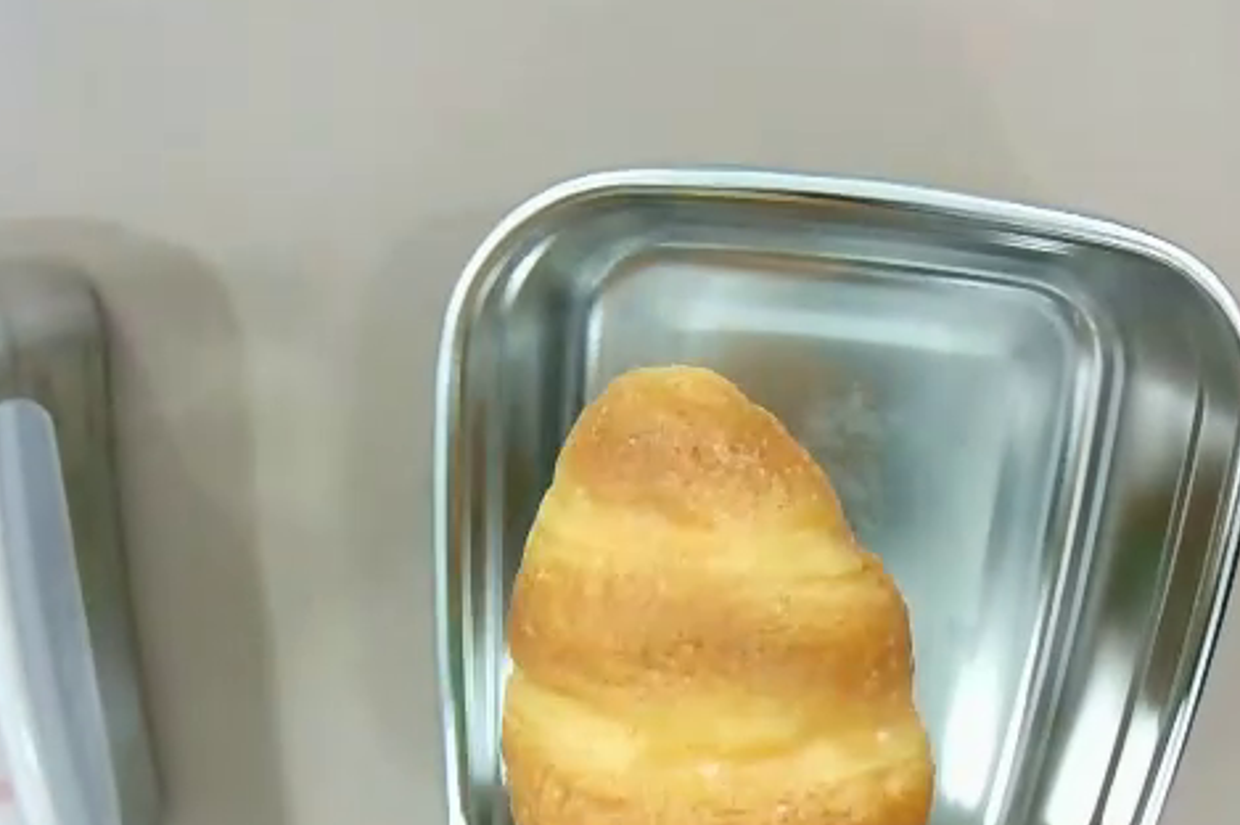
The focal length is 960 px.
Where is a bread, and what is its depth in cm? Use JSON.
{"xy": [717, 749], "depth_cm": 9.2}
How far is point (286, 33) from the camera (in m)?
0.171
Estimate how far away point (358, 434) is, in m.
0.200
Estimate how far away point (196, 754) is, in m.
0.234
